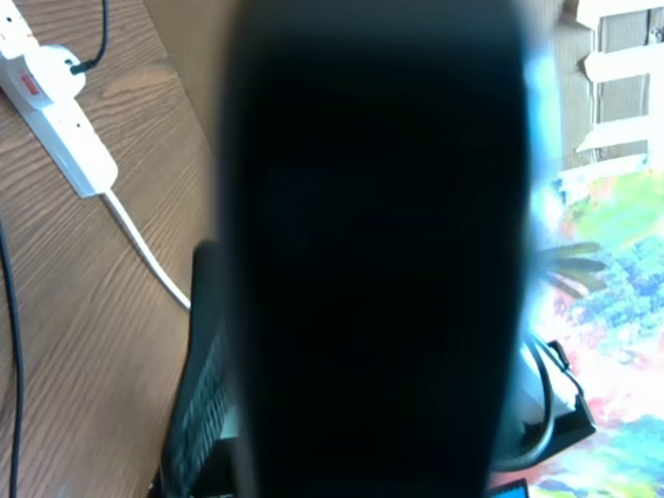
Distance from point <563, 191> to point <96, 426>? Reply in plain English. Answer: In the real scene, point <96, 426> and point <563, 191> are separated by 92.8 centimetres, point to point.
I want to know how far point <31, 436> is from the camera. Reply in plain English. Answer: In this image, the depth of point <31, 436> is roughly 39.1 centimetres.
Distance of point <96, 426> from the lens? Reply in plain English. Answer: The depth of point <96, 426> is 46.1 centimetres.
